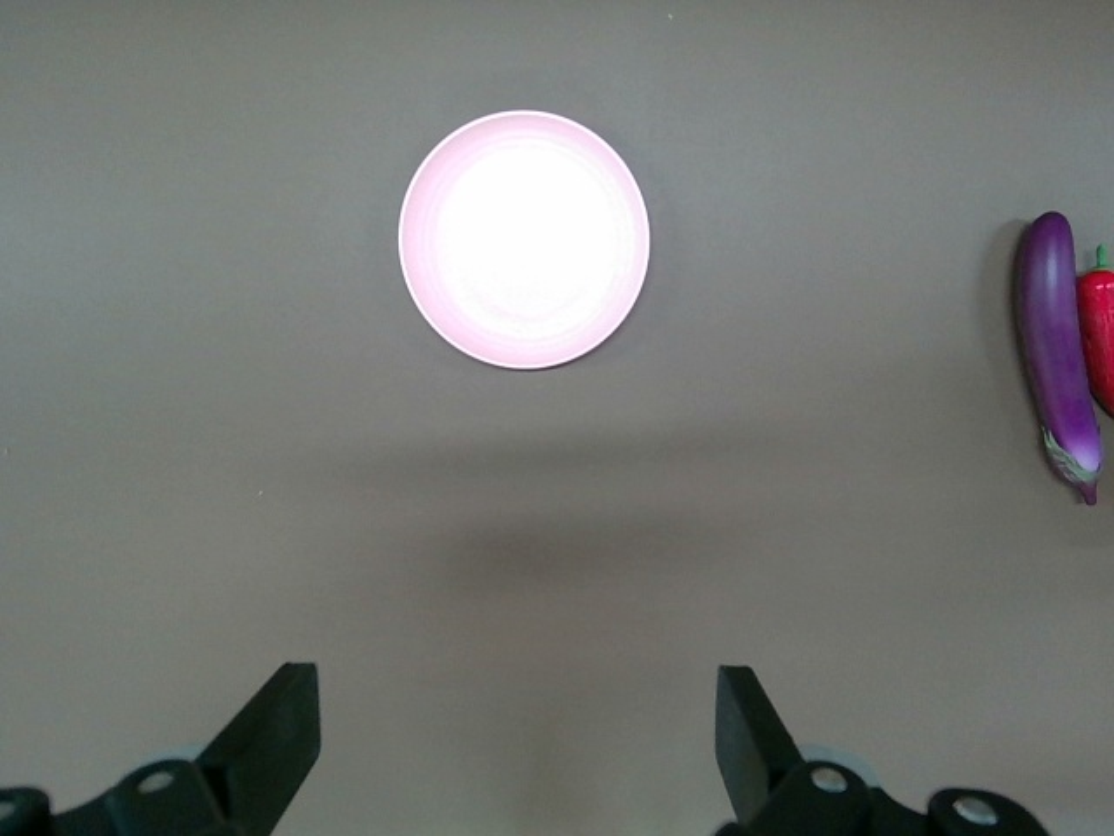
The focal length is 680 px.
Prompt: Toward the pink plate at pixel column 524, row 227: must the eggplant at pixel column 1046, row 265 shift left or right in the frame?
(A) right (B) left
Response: (B)

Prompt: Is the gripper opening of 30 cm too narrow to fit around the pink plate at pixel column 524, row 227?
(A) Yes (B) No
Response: (B)

